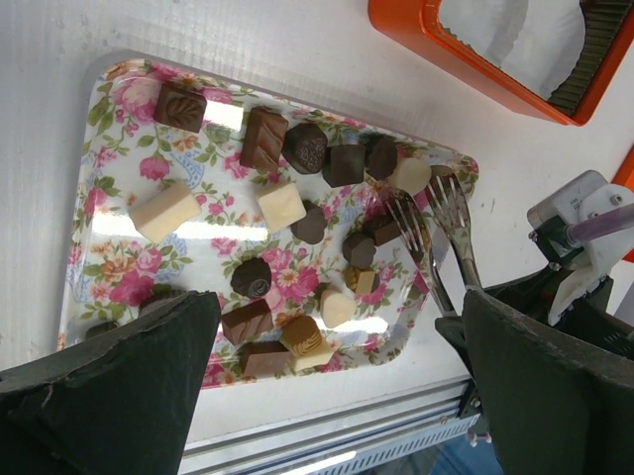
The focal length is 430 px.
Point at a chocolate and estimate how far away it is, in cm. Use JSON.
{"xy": [265, 123], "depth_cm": 25.3}
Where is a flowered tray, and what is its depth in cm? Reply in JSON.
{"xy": [141, 153], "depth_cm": 23.6}
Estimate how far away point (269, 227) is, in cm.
28.0
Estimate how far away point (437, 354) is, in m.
0.505
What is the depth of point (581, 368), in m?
0.078
